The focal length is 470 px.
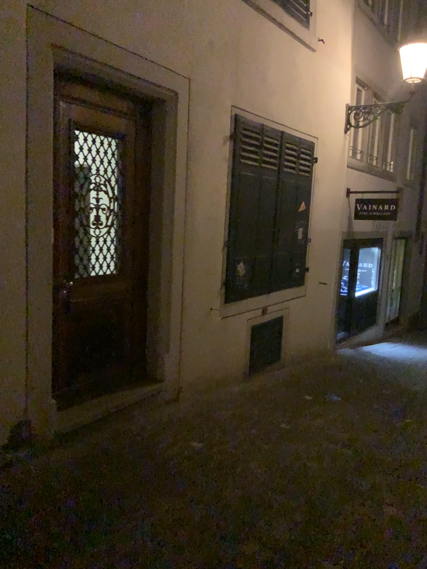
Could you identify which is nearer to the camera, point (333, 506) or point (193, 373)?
point (333, 506)

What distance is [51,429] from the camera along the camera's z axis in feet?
11.2

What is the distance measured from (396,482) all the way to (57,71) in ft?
12.2

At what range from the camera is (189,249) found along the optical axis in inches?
181

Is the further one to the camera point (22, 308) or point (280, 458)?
point (280, 458)

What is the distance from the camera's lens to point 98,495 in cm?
285

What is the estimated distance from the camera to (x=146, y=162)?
166 inches

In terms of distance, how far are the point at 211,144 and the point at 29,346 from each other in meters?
2.68

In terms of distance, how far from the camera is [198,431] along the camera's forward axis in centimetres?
396

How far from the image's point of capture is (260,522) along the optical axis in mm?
2738

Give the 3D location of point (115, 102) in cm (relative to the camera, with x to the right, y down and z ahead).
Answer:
(-80, -144, 388)

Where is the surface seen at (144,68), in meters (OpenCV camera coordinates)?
(-0.54, -1.66, 3.75)

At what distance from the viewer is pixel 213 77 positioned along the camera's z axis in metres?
4.63

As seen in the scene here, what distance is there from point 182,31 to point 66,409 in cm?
333

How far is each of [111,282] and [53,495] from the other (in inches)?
72.2

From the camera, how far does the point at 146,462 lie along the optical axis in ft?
10.9

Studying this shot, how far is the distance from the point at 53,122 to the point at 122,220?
118cm

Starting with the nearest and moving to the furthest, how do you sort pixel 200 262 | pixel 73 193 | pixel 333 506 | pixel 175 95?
pixel 333 506
pixel 73 193
pixel 175 95
pixel 200 262

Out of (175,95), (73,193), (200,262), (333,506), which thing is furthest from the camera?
(200,262)

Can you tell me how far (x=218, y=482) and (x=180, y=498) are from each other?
0.33 metres

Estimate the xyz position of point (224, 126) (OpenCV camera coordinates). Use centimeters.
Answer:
(12, -157, 488)

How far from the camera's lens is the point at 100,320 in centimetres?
404

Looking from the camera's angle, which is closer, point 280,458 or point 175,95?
point 280,458
